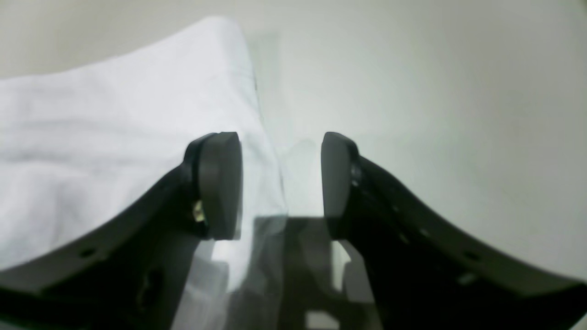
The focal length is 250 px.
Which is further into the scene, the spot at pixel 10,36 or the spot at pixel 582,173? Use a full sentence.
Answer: When the spot at pixel 10,36 and the spot at pixel 582,173 are compared by camera distance, the farther is the spot at pixel 10,36.
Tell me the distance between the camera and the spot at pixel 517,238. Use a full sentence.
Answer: The distance from the camera to the spot at pixel 517,238 is 0.126 meters.
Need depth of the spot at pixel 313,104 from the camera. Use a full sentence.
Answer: The spot at pixel 313,104 has a depth from the camera of 0.147 meters.
